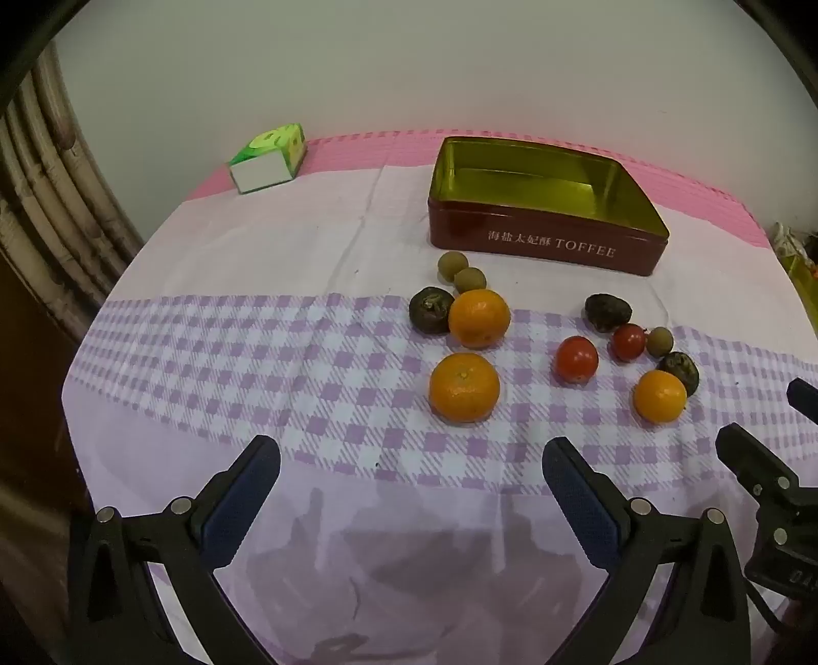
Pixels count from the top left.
What's the depth to the dark wrinkled fruit at (430,306)?
228 mm
distance from camera to the cloth?
165 mm
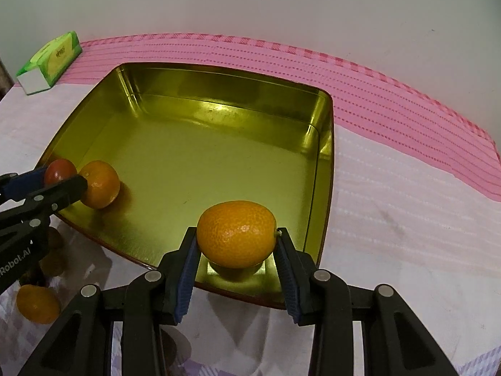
What's the depth to the gold square tin tray at (190,139)?
212 mm
distance from camera to the orange at (234,232)?
100 mm
